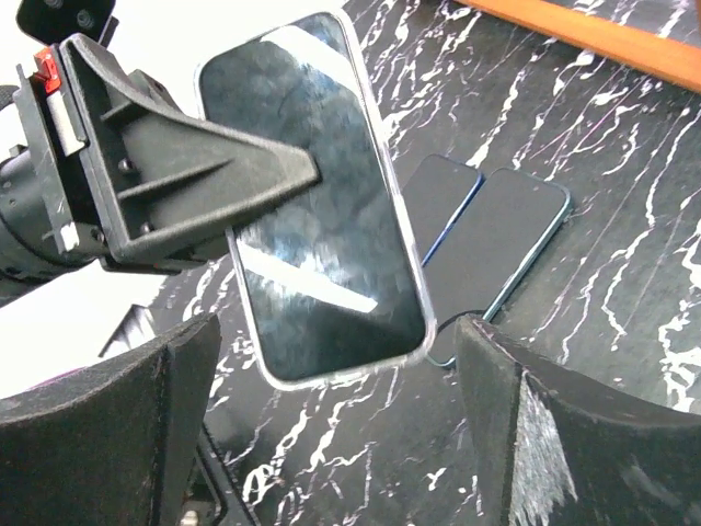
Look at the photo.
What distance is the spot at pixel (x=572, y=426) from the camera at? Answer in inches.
2.8 in.
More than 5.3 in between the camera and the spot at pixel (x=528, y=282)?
Yes.
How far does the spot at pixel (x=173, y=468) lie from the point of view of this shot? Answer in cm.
11.2 cm.
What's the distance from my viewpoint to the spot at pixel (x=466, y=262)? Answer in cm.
34.3 cm.
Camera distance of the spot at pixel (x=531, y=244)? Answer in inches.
12.2 in.
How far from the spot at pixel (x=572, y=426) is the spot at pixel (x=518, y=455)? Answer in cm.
2.7 cm.
